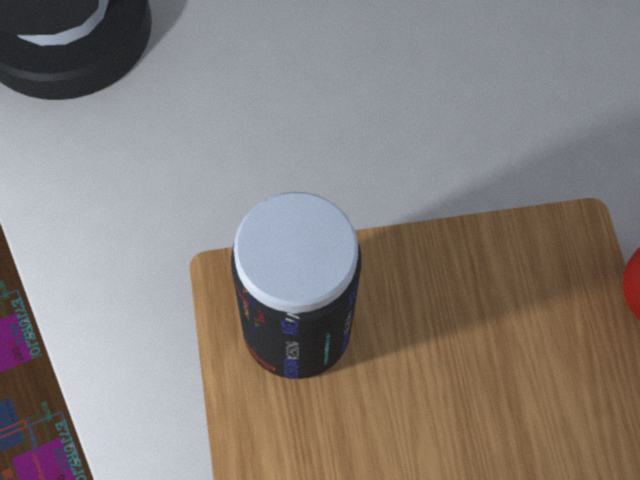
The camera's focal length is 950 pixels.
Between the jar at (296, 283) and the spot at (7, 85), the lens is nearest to the jar at (296, 283).
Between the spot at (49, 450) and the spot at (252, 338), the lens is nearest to the spot at (252, 338).
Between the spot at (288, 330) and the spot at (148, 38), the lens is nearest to the spot at (288, 330).
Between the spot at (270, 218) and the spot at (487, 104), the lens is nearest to the spot at (270, 218).
